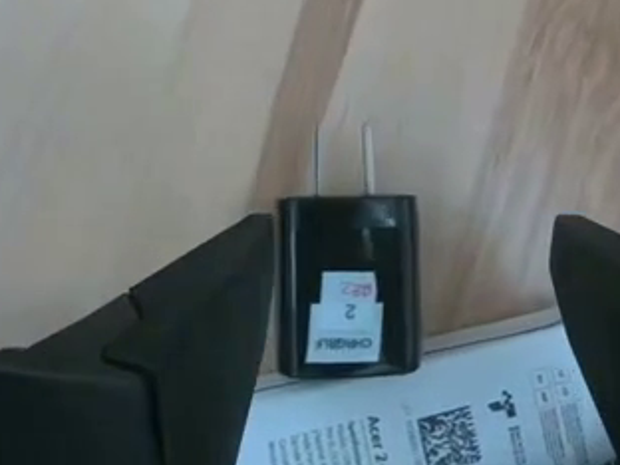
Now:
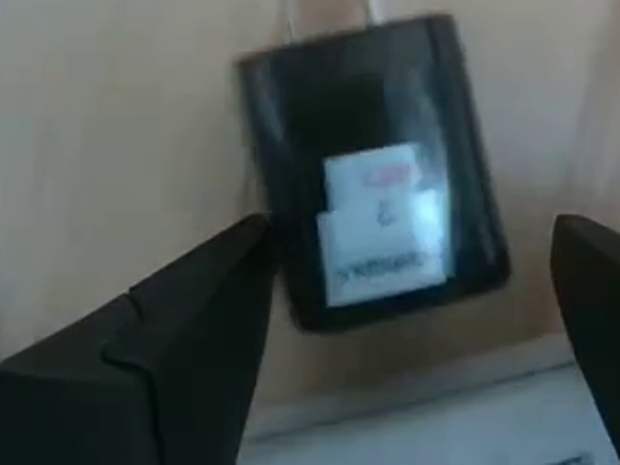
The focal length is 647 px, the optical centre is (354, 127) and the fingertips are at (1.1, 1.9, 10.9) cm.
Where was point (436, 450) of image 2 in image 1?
[365, 400]
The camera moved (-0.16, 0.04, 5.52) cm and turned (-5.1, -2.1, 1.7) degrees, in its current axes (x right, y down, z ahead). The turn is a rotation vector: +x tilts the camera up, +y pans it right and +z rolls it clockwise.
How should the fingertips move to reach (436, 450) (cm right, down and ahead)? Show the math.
In image 1: (365, 400)
Lens distortion: small
Without the rotation = (365, 400) rotated by (5.1, 2.1, -1.7) degrees = (395, 334)
Shift in y = 334 − 450 = -116 px
Pixels from centre = 334 − 127 = 207 px
Depth = (focal length × move down − pixels from centre × move ahead) ÷ shift = (647 × 0.04 − 207 × 5.52) ÷ (-116) = (25.88 − 1142.64) ÷ (-116) = -1116.76 ÷ (-116) = 9.6 cm
Right of the camera = (x − centre x) × depth ÷ focal length = (436 − 354) × 9.6 ÷ 647 = 1.2 cm
Down from the camera = (y − centre y) × depth ÷ focal length = (450 − 127) × 9.6 ÷ 647 = 4.8 cm
Offset = (right, down, depth) − fingertips = (1.2, 4.8, 9.6) − (1.1, 1.9, 10.9) = (0.1, 2.9, -1.3) cm
Between the fingers? no
